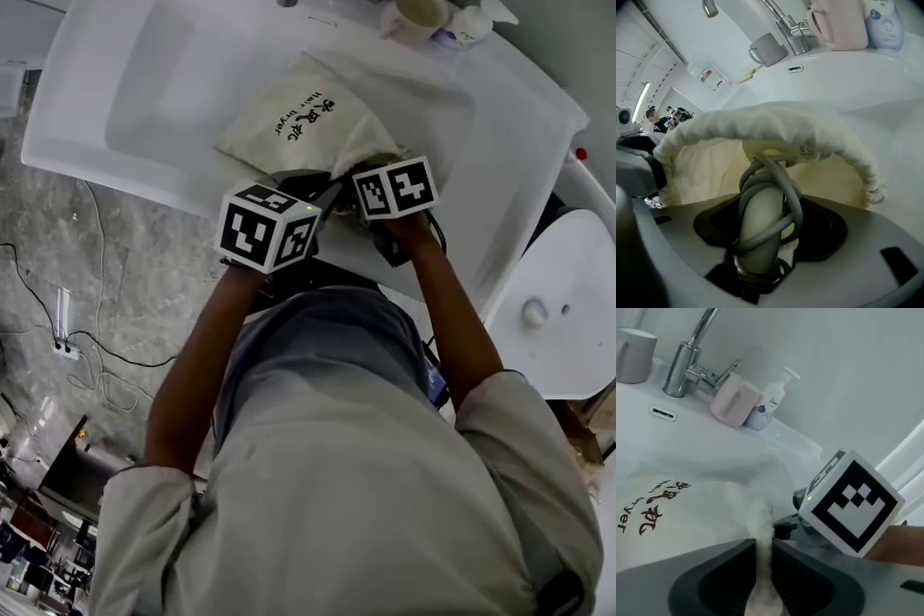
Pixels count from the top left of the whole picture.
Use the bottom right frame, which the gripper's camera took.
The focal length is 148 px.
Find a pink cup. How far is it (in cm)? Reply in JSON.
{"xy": [736, 401], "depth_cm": 27.4}
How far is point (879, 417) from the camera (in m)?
0.659
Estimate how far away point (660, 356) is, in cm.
34.4
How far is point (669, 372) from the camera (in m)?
0.239
